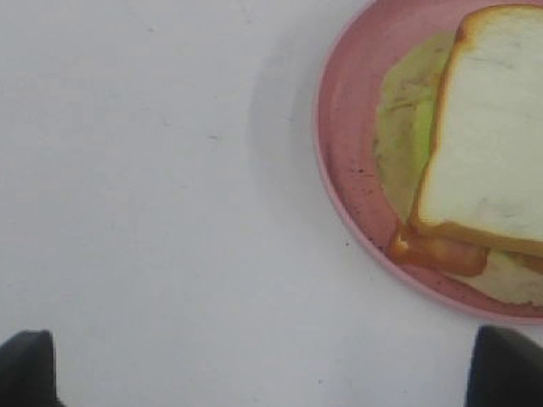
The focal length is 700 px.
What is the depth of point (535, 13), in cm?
37.1
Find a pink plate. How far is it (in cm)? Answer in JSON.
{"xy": [428, 3], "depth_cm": 41.3}
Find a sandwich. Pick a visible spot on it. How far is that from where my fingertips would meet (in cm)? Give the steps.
Where the fingertips would meet: at (263, 379), depth ≈ 12.0 cm
Sandwich: at (512, 127), depth ≈ 34.6 cm
Ahead = object depth - fingertip depth = 34.6 - 12.0 = 22.6 cm
Right of the fingertips ≈ 12.3 cm
Down from the fingertips ≈ -6.6 cm
Total distance = sqrt(ahead^2 + right^2 + down^2) = sqrt(22.6^2 + 12.3^2 + (-6.6)^2) = 26.6 cm
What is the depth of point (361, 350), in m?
0.36
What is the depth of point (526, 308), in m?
0.35
